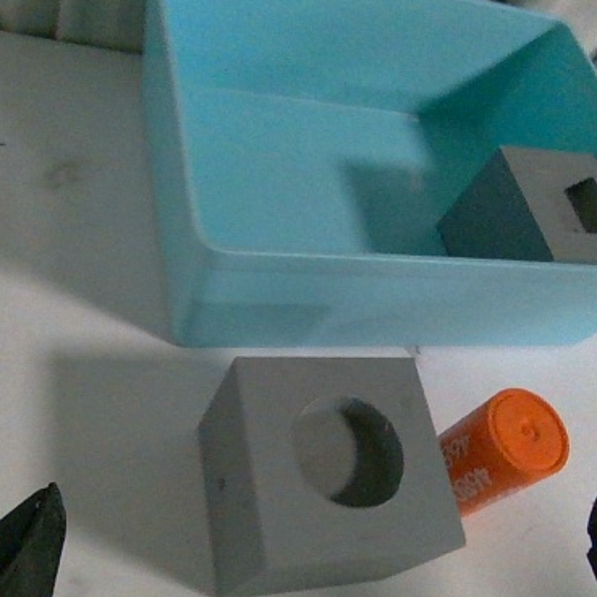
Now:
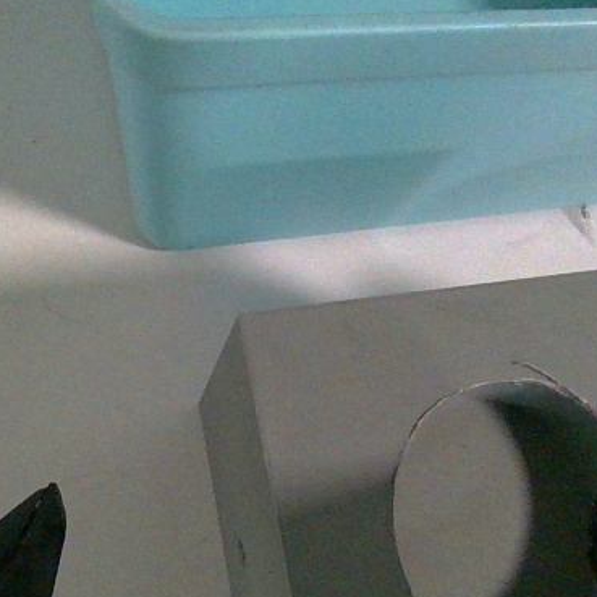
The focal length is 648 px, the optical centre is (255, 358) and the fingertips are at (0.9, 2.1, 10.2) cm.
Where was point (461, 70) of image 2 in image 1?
[344, 272]
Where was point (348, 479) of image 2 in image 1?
[278, 426]
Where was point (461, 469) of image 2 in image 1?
[326, 437]
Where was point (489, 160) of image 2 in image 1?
[353, 314]
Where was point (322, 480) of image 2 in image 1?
[267, 424]
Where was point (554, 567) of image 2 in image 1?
[365, 479]
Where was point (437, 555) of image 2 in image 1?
[314, 470]
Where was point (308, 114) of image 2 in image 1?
[270, 284]
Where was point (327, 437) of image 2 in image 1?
[270, 408]
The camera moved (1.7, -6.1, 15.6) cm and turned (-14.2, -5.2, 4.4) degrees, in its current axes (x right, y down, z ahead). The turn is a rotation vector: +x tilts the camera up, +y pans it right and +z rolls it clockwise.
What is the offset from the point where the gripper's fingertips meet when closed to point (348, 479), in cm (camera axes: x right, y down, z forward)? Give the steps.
Same point in image 1: (278, 426)
Lens distortion: small
Corrected for the turn = (278, 426) rotated by (14.2, 5.2, -4.4) degrees = (337, 260)
Shift in y = 260 - 479 = -219 px
Pixels from centre = 260 - 358 = -98 px
Depth = (focal length × move down - pixels from centre × move ahead) / shift = (648 × (-6.1) - (-98) × 15.6) / (-219) = (-3952.8 - (-1528.8)) / (-219) = -2424 / (-219) = 11.1 cm
Right of the camera = (x - centre x) × depth / focal length = (348 - 255) × 11.1 / 648 = 1.6 cm
Down from the camera = (y - centre y) × depth / focal length = (479 - 358) × 11.1 / 648 = 2.1 cm
Offset = (right, down, depth) - fingertips = (1.6, 2.1, 11.1) - (0.9, 2.1, 10.2) = (0.7, 0.0, 0.9) cm
Is that point where the fingertips would close? maybe
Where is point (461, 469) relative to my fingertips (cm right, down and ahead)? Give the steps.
Same point in image 1: (326, 437)
Lens distortion: small
Corrected for the turn = (326, 437) rotated by (14.2, 5.2, -4.4) degrees = (386, 267)
Shift in y = 267 - 469 = -202 px
Pixels from centre = 267 - 358 = -91 px
Depth = (focal length × move down - pixels from centre × move ahead) / shift = (648 × (-6.1) - (-91) × 15.6) / (-202) = (-3952.8 - (-1419.6)) / (-202) = -2533.2 / (-202) = 12.5 cm
Right of the camera = (x - centre x) × depth / focal length = (461 - 255) × 12.5 / 648 = 4.0 cm
Down from the camera = (y - centre y) × depth / focal length = (469 - 358) × 12.5 / 648 = 2.1 cm
Offset = (right, down, depth) - fingertips = (4.0, 2.1, 12.5) - (0.9, 2.1, 10.2) = (3.1, 0.0, 2.3) cm
Is that point where the fingertips would close? no
